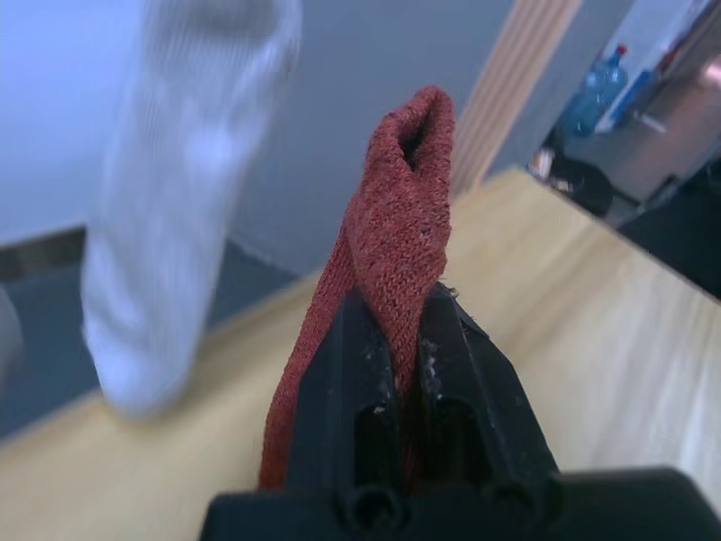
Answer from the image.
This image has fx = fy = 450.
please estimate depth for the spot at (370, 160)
Around 9.5 cm.
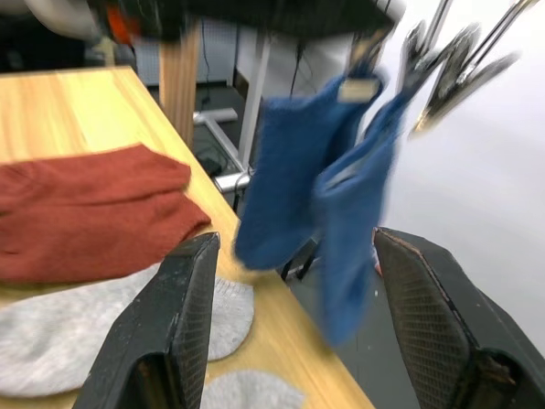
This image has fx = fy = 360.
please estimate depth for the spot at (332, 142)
Around 23.8 cm.
